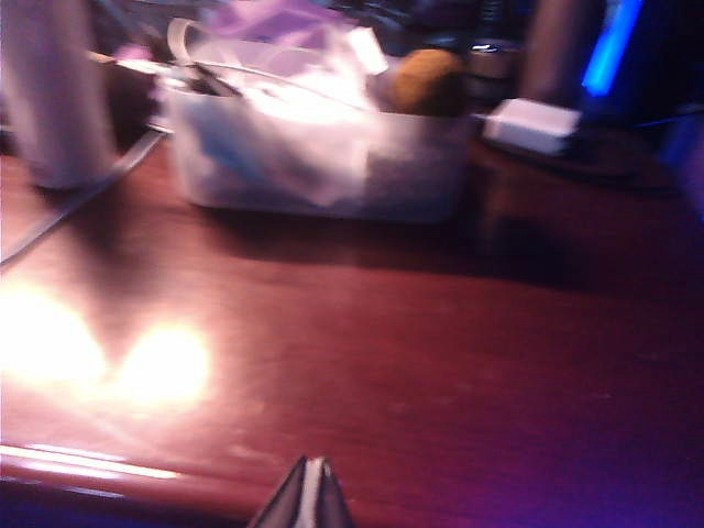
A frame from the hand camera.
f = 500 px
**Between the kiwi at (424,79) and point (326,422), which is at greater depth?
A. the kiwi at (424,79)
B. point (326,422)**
A.

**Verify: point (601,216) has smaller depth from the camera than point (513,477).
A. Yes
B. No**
B.

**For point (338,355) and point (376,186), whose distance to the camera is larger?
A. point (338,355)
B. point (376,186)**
B.

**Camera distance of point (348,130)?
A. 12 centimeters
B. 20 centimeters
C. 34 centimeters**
C.

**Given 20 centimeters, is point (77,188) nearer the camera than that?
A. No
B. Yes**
A.

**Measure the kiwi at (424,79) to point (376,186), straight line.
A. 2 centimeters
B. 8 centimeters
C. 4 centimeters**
B.

